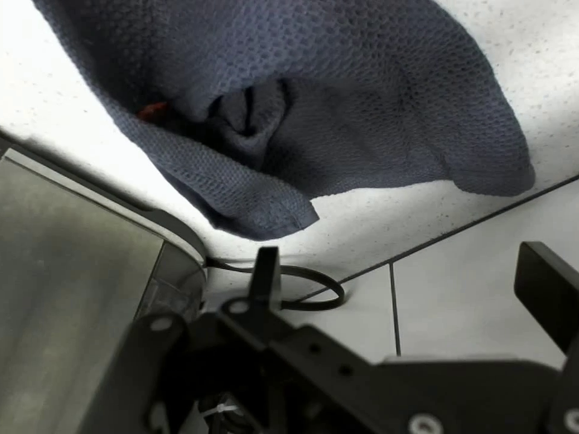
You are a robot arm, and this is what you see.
[INFO] point (321, 393) distance from lens: 7.9 cm.
[INFO] point (242, 21) depth estimate: 21.4 cm.
[INFO] point (225, 50) depth value: 21.8 cm.
[INFO] distance from camera to point (457, 49): 24.4 cm.
